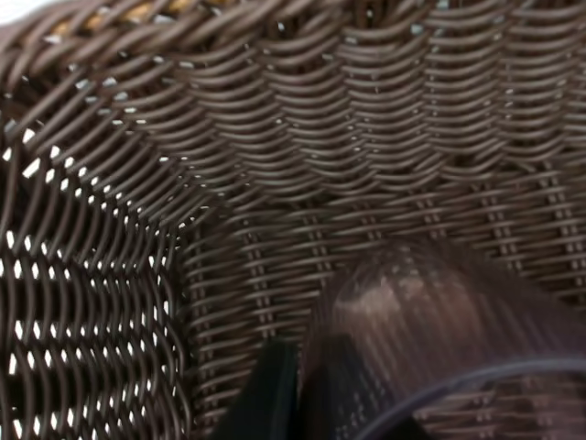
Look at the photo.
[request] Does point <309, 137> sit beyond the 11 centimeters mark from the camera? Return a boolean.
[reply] True
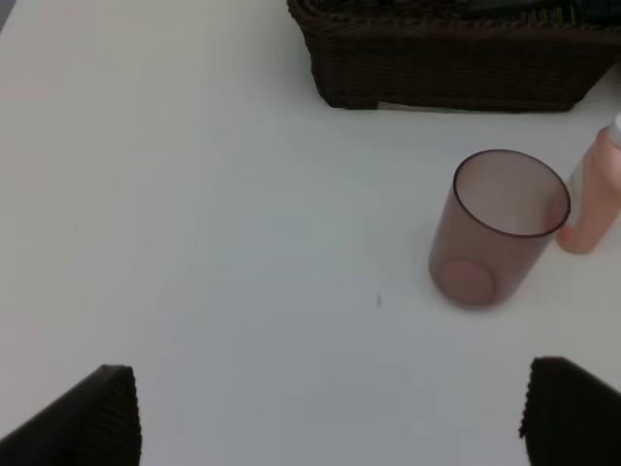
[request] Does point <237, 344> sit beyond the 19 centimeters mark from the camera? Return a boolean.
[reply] True
